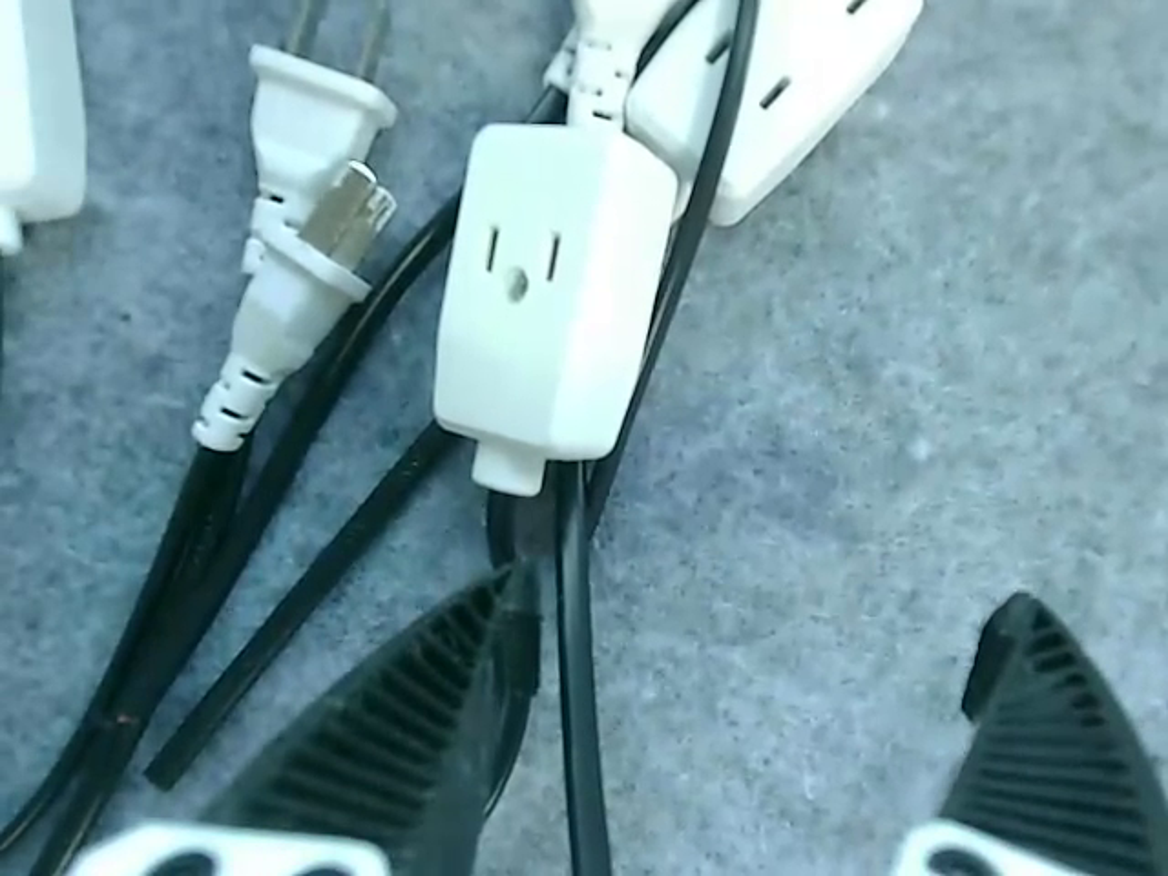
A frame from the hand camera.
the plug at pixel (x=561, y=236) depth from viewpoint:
12 cm
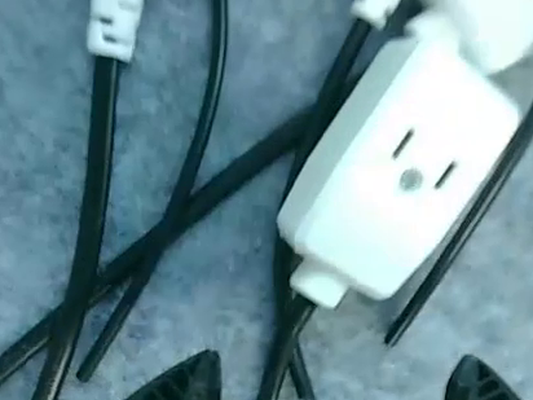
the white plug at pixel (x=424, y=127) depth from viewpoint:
11 cm
